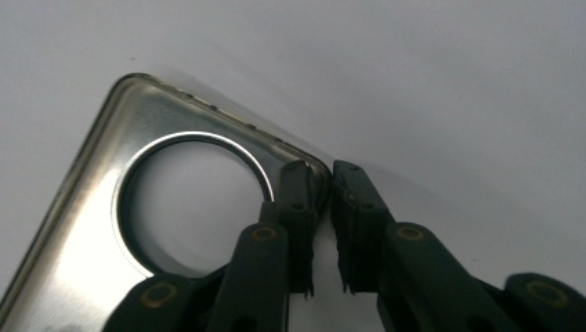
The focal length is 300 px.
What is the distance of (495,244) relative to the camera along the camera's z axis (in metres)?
0.111

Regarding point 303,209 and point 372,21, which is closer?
point 303,209

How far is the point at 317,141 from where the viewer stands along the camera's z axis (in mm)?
114

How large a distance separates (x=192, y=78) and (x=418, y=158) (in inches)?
3.60

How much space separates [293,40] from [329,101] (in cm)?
2.7

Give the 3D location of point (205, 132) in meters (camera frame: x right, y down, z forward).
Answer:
(-0.032, -0.012, 0.112)

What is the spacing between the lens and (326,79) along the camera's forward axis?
115 millimetres

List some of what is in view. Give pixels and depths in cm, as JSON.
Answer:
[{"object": "case", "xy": [90, 228], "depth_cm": 9.4}]

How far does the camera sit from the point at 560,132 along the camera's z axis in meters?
0.112

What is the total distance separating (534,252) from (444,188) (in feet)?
0.132

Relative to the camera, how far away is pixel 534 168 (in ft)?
0.366

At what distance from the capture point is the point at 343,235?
3.10 inches

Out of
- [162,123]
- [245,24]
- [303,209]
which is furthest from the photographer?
[245,24]

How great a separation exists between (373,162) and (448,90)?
40mm

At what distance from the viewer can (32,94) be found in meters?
0.117

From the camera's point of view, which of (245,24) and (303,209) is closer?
(303,209)

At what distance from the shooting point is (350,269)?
74 mm

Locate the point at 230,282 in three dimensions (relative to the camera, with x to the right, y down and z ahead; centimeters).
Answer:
(-1.1, 2.0, 5.2)
